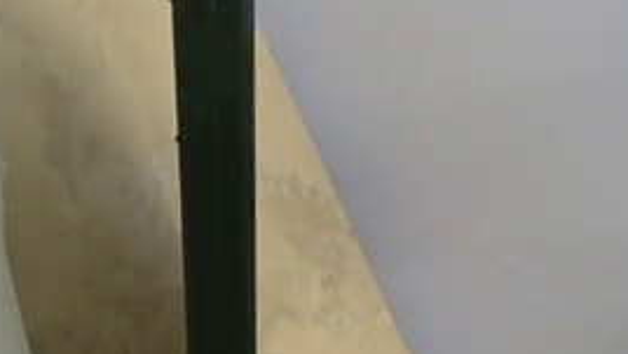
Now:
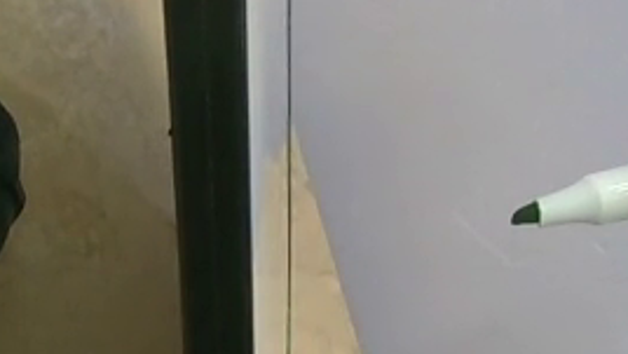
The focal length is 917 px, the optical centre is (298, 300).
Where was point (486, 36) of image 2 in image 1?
[493, 77]
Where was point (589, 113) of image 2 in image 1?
[594, 142]
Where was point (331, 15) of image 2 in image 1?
[348, 65]
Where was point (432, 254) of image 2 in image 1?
[466, 272]
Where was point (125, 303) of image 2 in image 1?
out of view
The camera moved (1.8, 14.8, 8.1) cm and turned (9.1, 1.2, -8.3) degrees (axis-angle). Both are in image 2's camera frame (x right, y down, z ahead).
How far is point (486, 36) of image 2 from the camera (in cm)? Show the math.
Match in image 1: (493, 77)
Lens distortion: small
Corrected for the turn = (493, 77) rotated by (-9.1, -1.2, 8.3) degrees = (488, 255)
Parallax in y = 255 - 36 = 219 px
Pixels from centre = 255 - 300 = -45 px
Depth = (focal length * move down - pixels from centre * move ahead) / parallax = (917 * 14.8 - (-45) * 8.1) / 219 = (13571.6 - (-364.5)) / 219 = 13936.1 / 219 = 63.6 cm
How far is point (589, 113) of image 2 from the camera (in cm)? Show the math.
Match in image 1: (594, 142)
Lens distortion: small
Corrected for the turn = (594, 142) rotated by (-9.1, -1.2, 8.3) degrees = (579, 331)
Parallax in y = 331 - 113 = 218 px
Pixels from centre = 331 - 300 = 31 px
Depth = (focal length * move down - pixels from centre * move ahead) / parallax = (917 * 14.8 - 31 * 8.1) / 218 = (13571.6 - 251.1) / 218 = 13320.5 / 218 = 61.1 cm
